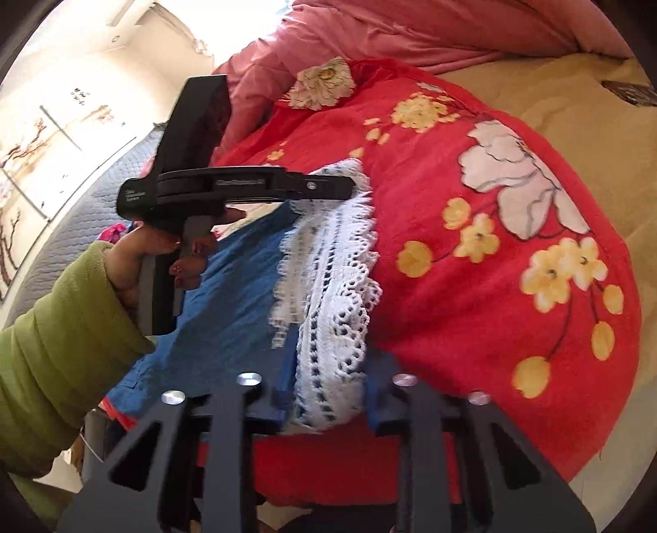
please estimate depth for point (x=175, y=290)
7.1 in

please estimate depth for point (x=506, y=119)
5.2 in

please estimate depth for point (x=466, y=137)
5.6 in

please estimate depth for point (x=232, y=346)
6.1 in

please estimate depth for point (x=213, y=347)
6.5 in

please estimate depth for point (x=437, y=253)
4.4 in

